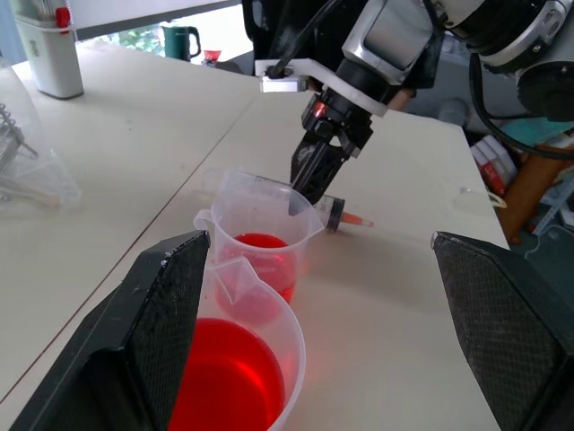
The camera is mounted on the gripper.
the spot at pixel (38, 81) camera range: 0.496 metres
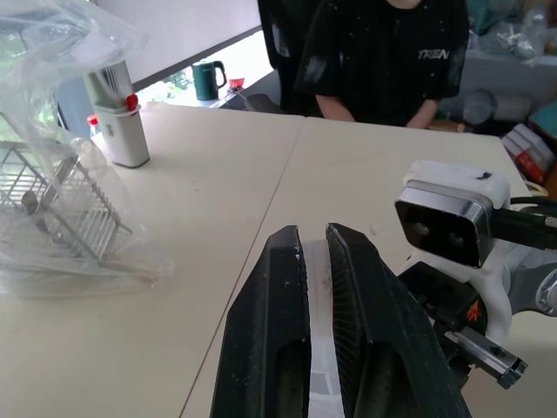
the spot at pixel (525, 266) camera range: 0.222 metres
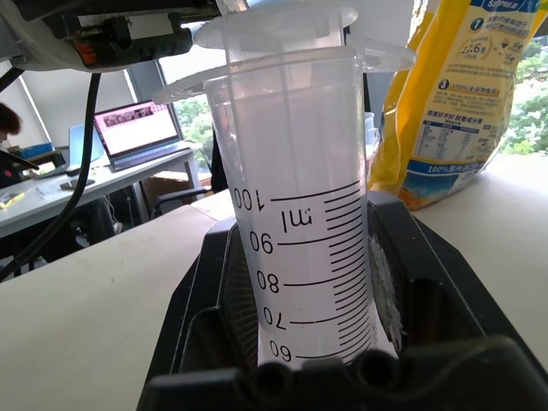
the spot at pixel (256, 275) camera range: 0.081 metres
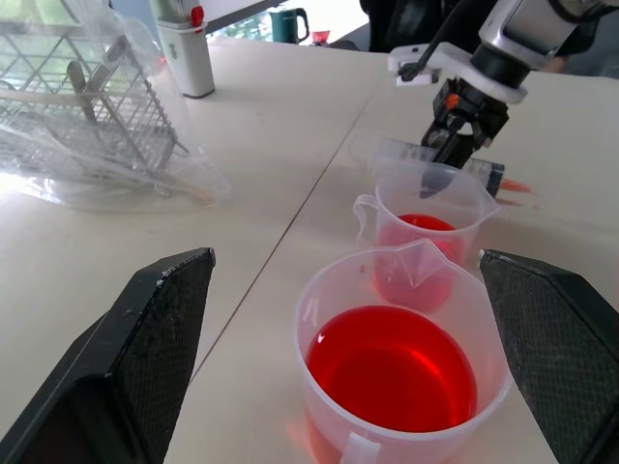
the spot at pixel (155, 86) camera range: 0.355 metres
